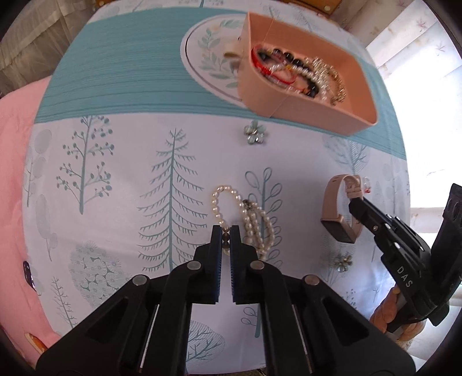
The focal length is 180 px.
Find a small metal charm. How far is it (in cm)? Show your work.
Pixel: (254, 131)
Endpoints: (253, 120), (256, 142)
Apparent size = √((256 − 253)² + (142 − 120)²) = 22 px
True size ≈ 2.1 cm
Distance from the camera = focal length × true size / apparent size = 180 × 2.1 / 22 = 17.2 cm
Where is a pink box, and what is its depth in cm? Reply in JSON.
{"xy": [350, 116], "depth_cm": 14.0}
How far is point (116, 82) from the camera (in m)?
0.15
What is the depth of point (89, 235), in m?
0.13
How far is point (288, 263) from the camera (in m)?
0.16
